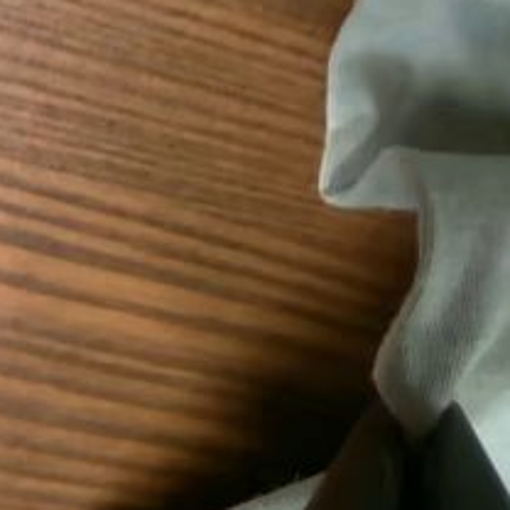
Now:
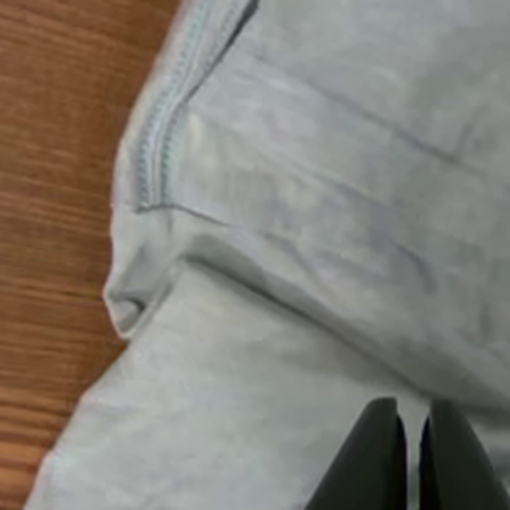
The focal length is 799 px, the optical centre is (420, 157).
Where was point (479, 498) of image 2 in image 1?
on the gripper
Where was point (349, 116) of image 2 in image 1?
out of view
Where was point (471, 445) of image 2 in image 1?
on the gripper
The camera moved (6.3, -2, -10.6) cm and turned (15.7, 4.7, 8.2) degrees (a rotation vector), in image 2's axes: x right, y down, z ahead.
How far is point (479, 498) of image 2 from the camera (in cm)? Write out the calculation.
In image 1: it moves with the camera, so can't triangulate
Estimated depth ≈ 6.9 cm
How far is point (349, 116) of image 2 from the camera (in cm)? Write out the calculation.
In image 1: out of view, so can't triangulate
Estimated depth ≈ 22.6 cm
